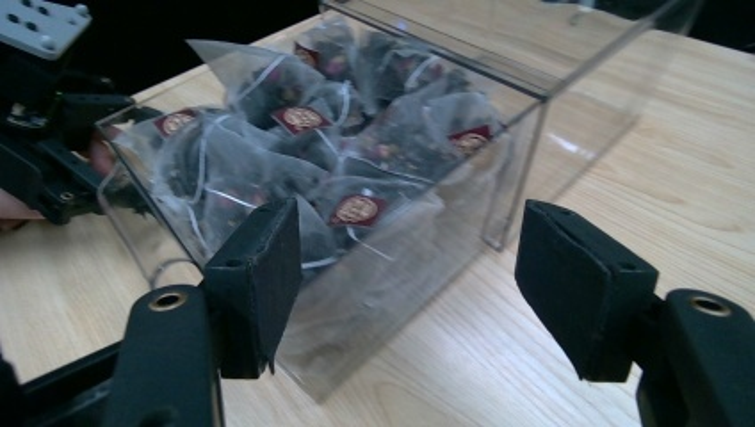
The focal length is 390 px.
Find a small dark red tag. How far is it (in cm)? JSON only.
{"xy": [360, 209], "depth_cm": 15.2}
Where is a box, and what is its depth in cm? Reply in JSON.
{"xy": [561, 59], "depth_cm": 33.7}
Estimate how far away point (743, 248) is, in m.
0.23
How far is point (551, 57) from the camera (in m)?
0.34
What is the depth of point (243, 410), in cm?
18.7
